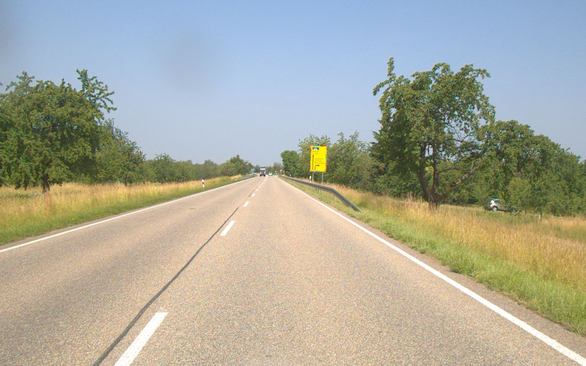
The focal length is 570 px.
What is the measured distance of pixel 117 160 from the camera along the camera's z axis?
2970 inches

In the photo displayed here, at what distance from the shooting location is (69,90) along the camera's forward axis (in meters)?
52.1

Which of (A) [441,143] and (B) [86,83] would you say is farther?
(B) [86,83]

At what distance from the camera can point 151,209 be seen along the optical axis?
22.3m

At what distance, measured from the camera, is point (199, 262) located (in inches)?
382

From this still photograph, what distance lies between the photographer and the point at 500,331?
223 inches

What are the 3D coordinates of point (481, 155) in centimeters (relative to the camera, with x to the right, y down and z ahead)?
(1026, -144, 3116)

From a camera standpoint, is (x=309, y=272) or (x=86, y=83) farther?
(x=86, y=83)

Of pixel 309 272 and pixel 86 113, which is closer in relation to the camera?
pixel 309 272

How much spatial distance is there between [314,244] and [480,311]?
6.11 m

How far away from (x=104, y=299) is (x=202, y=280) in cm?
166

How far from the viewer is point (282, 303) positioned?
6796mm

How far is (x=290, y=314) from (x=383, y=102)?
20.7 metres

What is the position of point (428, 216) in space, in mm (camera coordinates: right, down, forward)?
(4307, 1007, 18212)

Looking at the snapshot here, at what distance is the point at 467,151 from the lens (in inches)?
1213

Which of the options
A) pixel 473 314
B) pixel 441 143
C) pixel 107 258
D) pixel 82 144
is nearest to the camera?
pixel 473 314

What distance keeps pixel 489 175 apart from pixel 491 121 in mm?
3124

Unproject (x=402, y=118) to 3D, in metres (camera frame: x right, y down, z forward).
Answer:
(5.07, -2.86, 26.52)

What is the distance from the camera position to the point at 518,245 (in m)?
12.4

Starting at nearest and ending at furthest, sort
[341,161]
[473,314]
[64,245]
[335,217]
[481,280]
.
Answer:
1. [473,314]
2. [481,280]
3. [64,245]
4. [335,217]
5. [341,161]

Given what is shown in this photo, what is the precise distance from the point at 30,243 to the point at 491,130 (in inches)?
930

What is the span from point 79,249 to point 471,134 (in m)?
22.4

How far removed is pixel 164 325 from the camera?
5.67 meters
